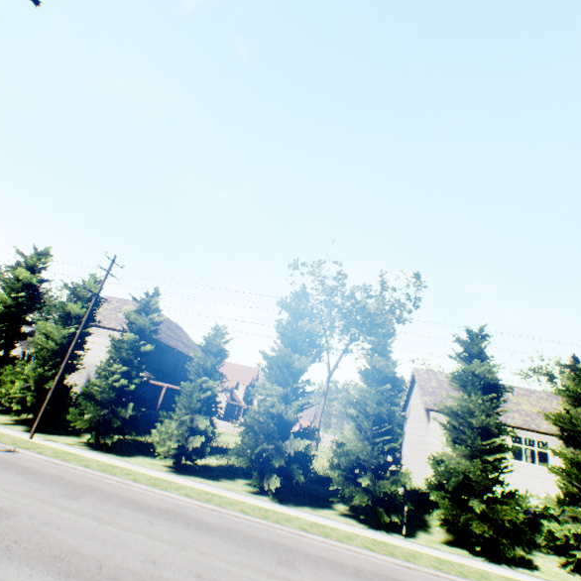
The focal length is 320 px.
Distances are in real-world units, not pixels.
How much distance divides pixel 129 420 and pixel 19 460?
7.04m

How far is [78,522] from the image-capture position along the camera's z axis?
9.55 meters

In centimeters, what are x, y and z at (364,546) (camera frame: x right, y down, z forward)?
(299, 1042, 1278)

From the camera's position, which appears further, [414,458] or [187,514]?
[414,458]

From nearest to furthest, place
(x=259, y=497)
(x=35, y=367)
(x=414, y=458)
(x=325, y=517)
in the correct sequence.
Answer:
(x=325, y=517), (x=259, y=497), (x=35, y=367), (x=414, y=458)

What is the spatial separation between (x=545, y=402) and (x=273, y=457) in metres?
27.8

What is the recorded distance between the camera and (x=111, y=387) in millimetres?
20103

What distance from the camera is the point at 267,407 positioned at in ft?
59.5

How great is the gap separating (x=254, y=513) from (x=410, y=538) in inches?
325

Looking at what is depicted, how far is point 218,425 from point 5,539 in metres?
28.7

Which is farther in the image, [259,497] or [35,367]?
[35,367]

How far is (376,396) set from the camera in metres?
18.0

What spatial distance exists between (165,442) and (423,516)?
52.3ft

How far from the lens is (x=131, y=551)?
339 inches

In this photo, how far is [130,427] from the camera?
19911 millimetres

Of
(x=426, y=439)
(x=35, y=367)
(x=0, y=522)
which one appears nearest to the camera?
(x=0, y=522)

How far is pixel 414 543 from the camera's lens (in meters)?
14.7

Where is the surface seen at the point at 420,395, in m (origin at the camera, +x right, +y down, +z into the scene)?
(11.83, 9.55, 28.72)

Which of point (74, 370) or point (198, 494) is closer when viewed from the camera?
point (198, 494)

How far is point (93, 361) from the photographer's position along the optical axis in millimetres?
29115

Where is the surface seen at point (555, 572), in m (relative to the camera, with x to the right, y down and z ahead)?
(12.50, 13.32, 14.85)

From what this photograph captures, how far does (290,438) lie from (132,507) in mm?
8111

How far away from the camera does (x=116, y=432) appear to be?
20.1 m
